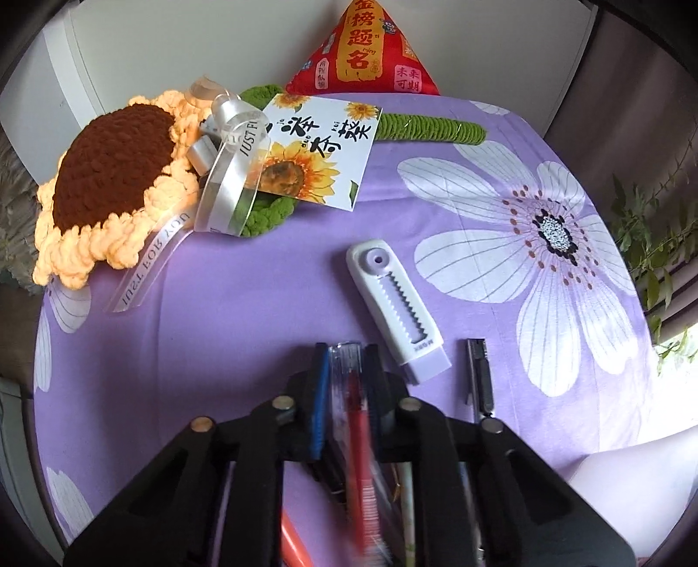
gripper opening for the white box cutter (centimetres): 2.5
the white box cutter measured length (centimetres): 7.5
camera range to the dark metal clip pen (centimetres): 11.4
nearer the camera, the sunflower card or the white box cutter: white box cutter
